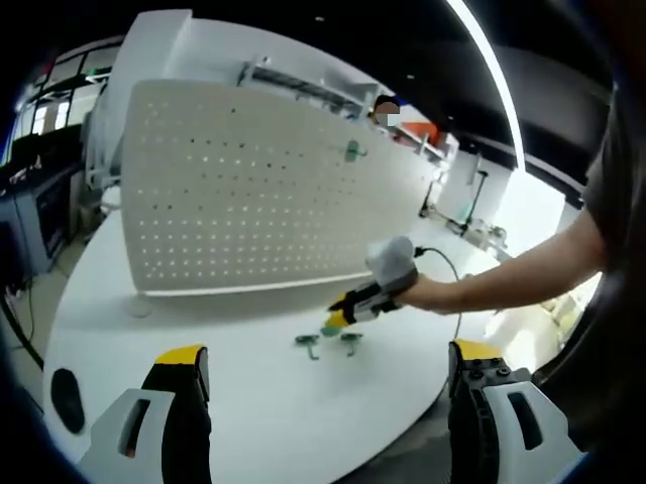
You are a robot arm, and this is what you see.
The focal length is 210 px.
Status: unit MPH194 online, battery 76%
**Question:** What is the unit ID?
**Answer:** MPH194

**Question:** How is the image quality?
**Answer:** It is somewhat blurry, with wide-angle distortion and dark edges.

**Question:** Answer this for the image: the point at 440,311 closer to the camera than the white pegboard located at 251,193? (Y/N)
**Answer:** Y.

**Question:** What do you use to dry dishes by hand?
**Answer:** A dish towel

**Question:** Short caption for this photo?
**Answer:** Hand-held gripper picking up green hooks

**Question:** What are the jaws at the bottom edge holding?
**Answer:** Nothing

